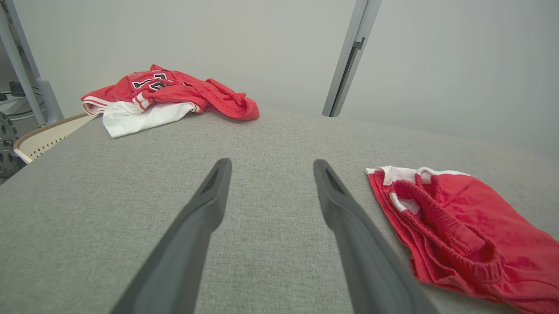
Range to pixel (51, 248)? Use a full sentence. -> Seen from the camera, pixel (51, 248) lies at a depth of 165 mm.
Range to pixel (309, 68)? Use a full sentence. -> Seen from the camera, pixel (309, 68) lies at a depth of 672 mm.
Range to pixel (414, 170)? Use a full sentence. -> Seen from the camera, pixel (414, 170) lies at a depth of 265 mm.
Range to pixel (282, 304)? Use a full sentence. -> Seen from the camera, pixel (282, 304) lies at a depth of 158 mm.
